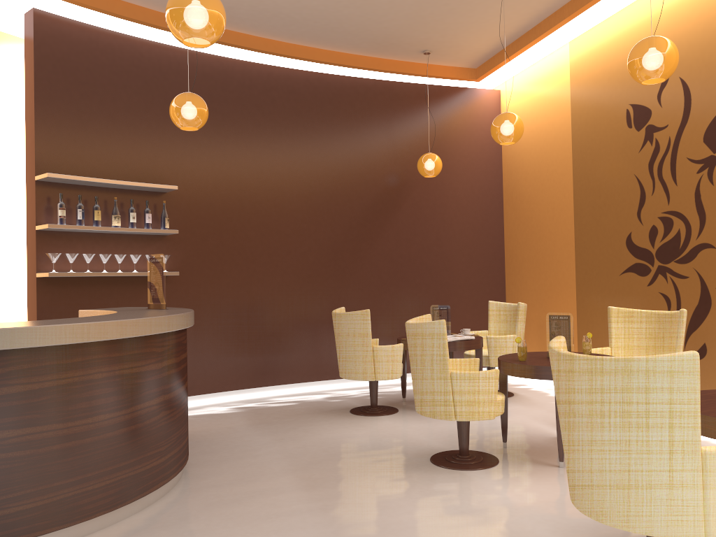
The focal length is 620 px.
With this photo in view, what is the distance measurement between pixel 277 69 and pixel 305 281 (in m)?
2.49

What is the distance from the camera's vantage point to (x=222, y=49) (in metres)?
6.89

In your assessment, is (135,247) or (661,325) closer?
(661,325)

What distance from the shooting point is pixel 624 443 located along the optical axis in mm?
2229

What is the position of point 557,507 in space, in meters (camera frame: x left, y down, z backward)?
(-1.11, 1.33, -3.44)

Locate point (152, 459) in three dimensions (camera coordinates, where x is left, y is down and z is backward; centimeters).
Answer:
(119, 110, -359)

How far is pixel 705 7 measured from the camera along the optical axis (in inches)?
201

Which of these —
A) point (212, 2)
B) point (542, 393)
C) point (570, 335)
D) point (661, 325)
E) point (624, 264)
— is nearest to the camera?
point (212, 2)

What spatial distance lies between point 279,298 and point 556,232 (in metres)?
3.28

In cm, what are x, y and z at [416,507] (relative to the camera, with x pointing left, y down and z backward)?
(-33, 134, -349)

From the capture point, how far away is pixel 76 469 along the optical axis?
3123 mm

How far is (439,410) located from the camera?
13.5 ft

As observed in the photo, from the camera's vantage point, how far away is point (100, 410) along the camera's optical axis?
10.6 ft

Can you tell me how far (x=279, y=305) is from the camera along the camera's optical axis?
23.5ft

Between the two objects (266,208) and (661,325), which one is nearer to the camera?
(661,325)

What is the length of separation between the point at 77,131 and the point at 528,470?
4.91 m

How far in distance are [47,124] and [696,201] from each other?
226 inches

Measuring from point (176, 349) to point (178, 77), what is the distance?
12.3ft

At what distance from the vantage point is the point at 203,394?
6.73m

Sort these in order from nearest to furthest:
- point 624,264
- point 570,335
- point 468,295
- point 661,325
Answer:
1. point 570,335
2. point 661,325
3. point 624,264
4. point 468,295

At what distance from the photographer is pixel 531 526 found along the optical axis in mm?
3183

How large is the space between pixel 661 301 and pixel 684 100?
1.76m

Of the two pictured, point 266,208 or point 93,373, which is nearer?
point 93,373
